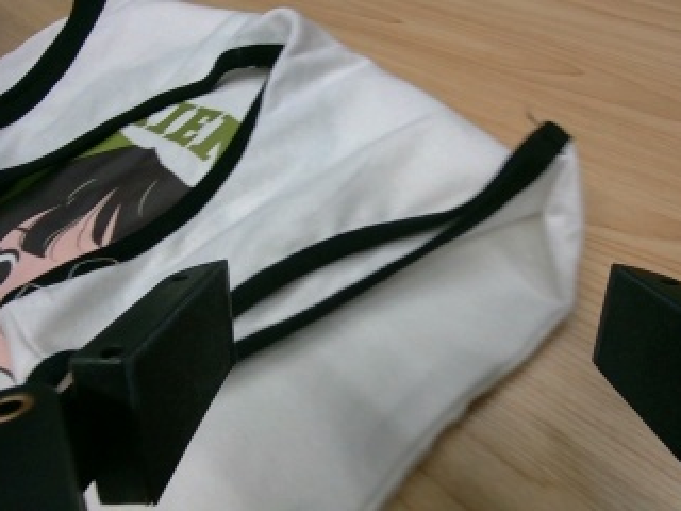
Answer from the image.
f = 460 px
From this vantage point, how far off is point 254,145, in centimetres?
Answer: 19.0
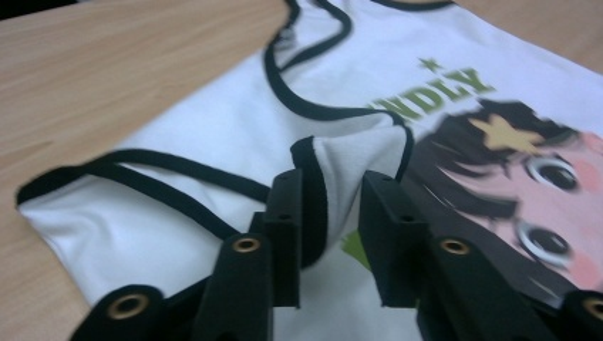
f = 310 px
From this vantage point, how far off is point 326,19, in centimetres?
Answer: 28.0
